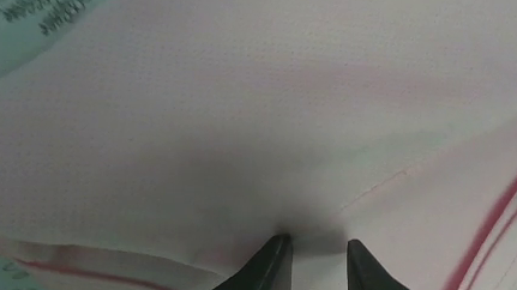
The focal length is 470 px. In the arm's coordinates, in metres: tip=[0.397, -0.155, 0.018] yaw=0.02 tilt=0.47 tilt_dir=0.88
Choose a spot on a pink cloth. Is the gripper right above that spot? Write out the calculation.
Pink cloth: at (422, 78)
Spot straight below the gripper: (310, 239)
Offset right in the image: about 0.033 m
Offset up in the image: about 0.050 m
Image right, in the arm's axes = (cos(yaw), sin(yaw)) = (cos(0.02), sin(0.02)) = (1.000, 0.020)
Image up, in the arm's axes = (-sin(yaw), cos(yaw)) = (-0.020, 1.000)
Move = offset right * image right + offset up * image up = 0.033 * (1.000, 0.020) + 0.050 * (-0.020, 1.000) = (0.032, 0.051) m
New position = tip + move = (0.397, -0.155) + (0.032, 0.051) = (0.429, -0.104) m
Distance to move = sqrt(0.032^2 + 0.051^2) = 0.060 m
Lined up (within 0.02 m)? 0.060 >= 0.02, so no
